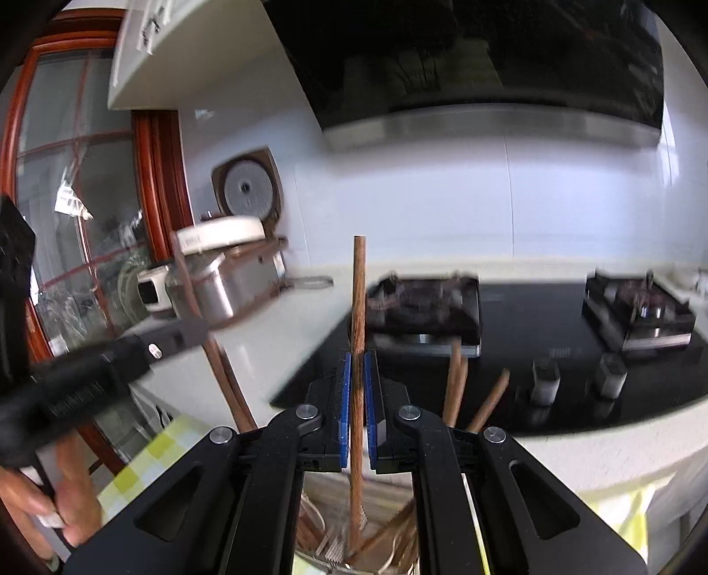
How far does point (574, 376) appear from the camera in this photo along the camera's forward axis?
263 mm

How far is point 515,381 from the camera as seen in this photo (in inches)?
11.63

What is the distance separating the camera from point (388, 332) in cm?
41.6

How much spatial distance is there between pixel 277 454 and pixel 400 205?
2.314 feet

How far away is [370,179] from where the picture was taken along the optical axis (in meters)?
0.695

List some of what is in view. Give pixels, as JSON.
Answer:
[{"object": "lighter brown chopstick", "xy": [358, 288]}, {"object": "basket", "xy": [336, 552]}]

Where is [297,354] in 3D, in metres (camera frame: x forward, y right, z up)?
(0.461, -0.102, -0.109)

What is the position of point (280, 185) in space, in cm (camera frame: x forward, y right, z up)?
(74.5, -22.1, 31.6)

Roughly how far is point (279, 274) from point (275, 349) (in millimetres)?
293

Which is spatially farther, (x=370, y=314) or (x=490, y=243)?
(x=490, y=243)

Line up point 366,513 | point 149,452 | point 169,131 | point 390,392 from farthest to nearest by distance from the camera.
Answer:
point 169,131 → point 149,452 → point 366,513 → point 390,392

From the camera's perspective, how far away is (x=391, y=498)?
19.9 centimetres

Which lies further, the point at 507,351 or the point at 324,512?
the point at 507,351

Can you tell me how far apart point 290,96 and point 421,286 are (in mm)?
686

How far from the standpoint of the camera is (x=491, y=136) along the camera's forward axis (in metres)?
0.535

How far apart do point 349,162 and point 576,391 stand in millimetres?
723

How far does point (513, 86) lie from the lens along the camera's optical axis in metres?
0.364

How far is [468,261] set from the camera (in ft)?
2.231
